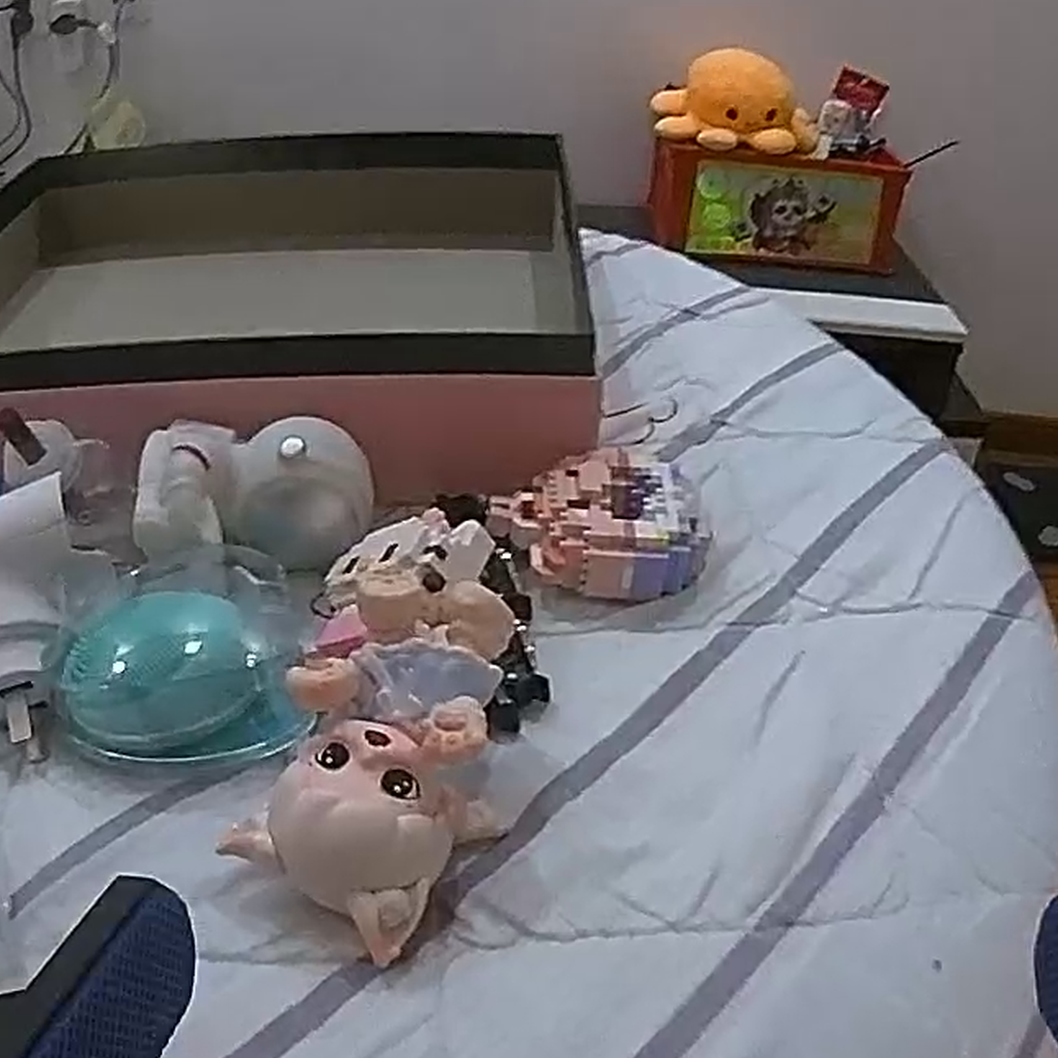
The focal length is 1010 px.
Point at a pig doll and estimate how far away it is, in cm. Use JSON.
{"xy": [359, 824], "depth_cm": 19.4}
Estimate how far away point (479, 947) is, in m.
0.202
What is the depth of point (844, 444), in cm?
35.9
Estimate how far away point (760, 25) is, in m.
1.251
